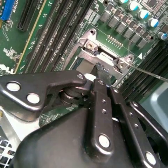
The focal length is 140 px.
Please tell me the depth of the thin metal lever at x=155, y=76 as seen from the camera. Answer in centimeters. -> 12.7 cm
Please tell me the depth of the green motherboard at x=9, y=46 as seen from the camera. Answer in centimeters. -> 16.5 cm
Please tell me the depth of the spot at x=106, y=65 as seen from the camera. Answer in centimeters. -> 16.5 cm
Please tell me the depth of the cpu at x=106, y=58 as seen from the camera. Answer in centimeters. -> 16.0 cm
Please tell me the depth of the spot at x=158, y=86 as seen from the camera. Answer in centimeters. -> 19.0 cm
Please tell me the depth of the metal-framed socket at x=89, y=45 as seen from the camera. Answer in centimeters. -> 15.7 cm
